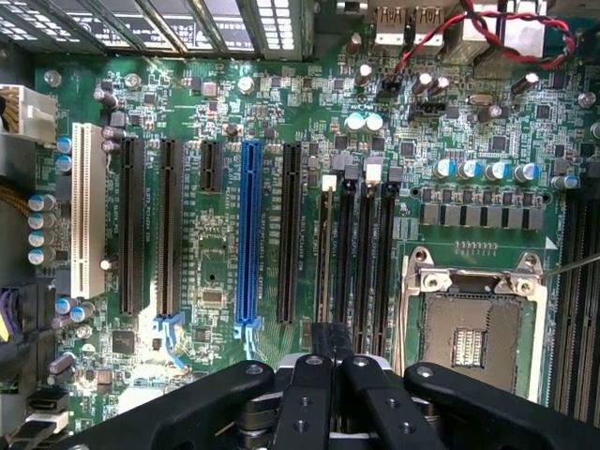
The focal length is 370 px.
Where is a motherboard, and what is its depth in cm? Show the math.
Pixel: (259, 201)
Opposite edges: (51, 244), (564, 218)
Span in the image = √((564 − 51)² + (244 − 218)²) = 514 px
Actual span ≈ 26.5 cm
Depth = focal length × actual span ÷ span in the image = 370 × 26.5 ÷ 514 = 19.1 cm
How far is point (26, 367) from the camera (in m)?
0.175
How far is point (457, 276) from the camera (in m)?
0.187
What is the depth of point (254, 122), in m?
0.187
